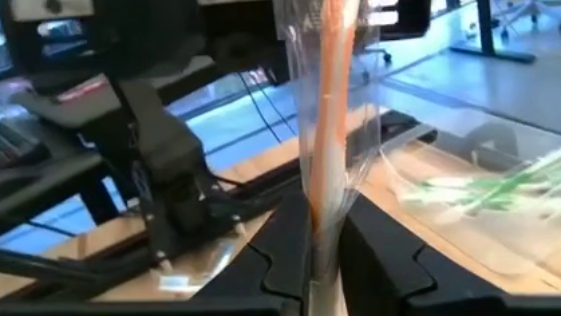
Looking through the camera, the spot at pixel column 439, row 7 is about 149 inches away.
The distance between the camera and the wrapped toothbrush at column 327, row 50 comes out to 4 inches.
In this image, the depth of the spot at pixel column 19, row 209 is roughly 29 inches.
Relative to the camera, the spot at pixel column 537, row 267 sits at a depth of 16 inches.
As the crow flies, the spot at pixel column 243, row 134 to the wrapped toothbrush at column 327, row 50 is 126 inches.
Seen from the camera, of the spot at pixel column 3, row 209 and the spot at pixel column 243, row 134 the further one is the spot at pixel column 243, row 134.
